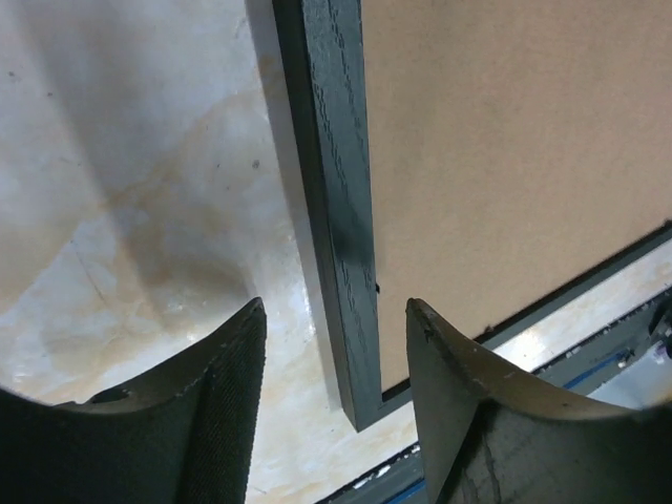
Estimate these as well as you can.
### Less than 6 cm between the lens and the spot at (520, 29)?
no

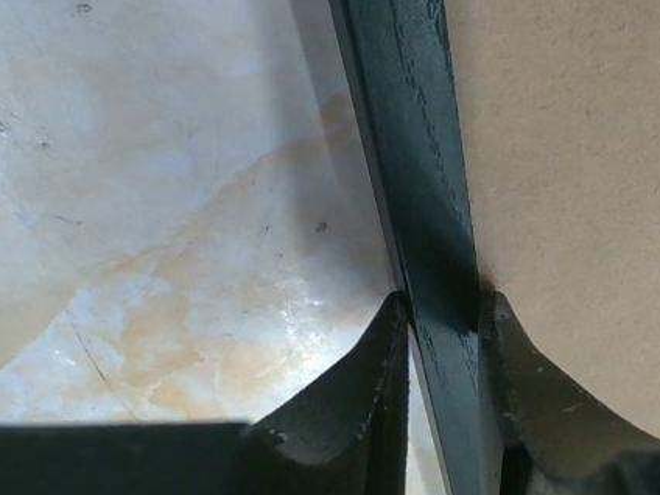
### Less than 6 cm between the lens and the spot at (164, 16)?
no

